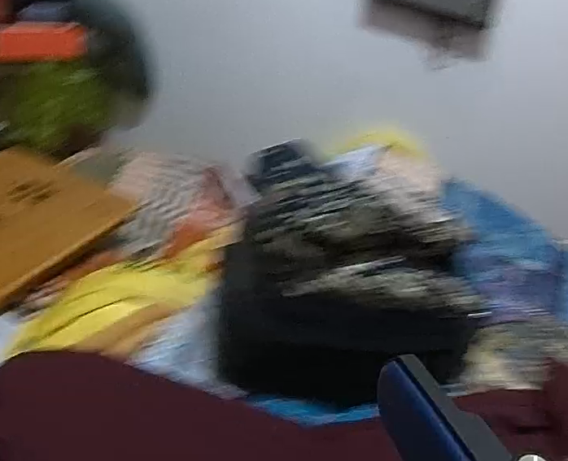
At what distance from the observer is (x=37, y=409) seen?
33.1 centimetres

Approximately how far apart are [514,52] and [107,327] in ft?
4.814

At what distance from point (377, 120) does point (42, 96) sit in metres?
1.041

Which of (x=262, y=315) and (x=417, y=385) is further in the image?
(x=262, y=315)

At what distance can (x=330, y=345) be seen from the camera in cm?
45.6

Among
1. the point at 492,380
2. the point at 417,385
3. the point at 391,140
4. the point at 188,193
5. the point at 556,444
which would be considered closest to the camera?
the point at 417,385

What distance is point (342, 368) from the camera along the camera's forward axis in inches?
18.49

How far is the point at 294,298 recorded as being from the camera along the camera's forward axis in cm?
42.0

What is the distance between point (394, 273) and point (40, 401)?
308 mm

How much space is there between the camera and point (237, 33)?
5.117 ft

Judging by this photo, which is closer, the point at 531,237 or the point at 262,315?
the point at 262,315

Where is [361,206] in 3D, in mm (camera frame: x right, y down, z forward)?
(65, -19, 414)

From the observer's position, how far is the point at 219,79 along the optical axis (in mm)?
1627

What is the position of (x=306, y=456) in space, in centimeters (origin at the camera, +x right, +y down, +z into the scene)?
(2.5, 17.6, 36.6)

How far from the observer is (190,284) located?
1.751ft

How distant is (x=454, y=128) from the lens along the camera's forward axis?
1.525m

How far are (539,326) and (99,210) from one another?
2.169 feet

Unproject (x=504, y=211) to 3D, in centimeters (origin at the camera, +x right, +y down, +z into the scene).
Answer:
(42.6, -3.2, 89.0)

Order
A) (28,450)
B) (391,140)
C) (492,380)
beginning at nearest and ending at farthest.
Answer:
(28,450)
(492,380)
(391,140)

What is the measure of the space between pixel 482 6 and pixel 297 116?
0.711 m

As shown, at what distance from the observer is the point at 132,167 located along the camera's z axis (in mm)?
1106

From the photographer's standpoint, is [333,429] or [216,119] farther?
[216,119]

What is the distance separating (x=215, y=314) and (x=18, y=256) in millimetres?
297
